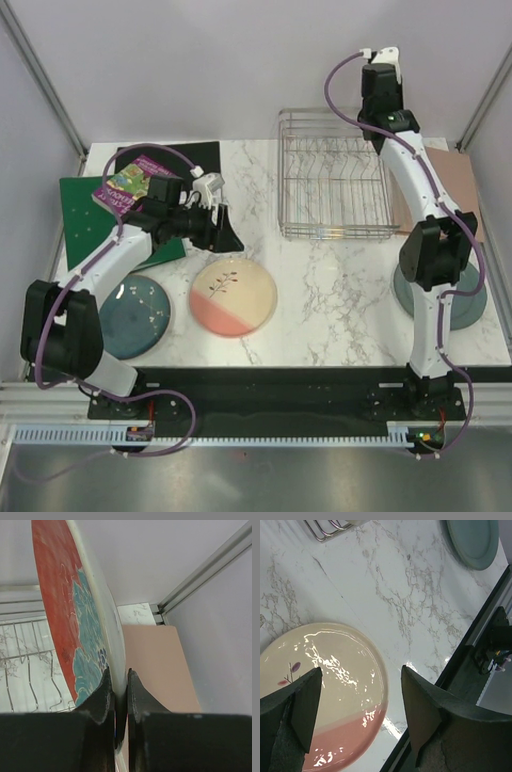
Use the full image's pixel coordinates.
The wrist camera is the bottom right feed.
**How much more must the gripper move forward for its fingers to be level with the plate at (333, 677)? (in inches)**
About 2.9 in.

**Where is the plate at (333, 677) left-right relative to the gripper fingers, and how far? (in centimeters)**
Left: 4.0 cm.

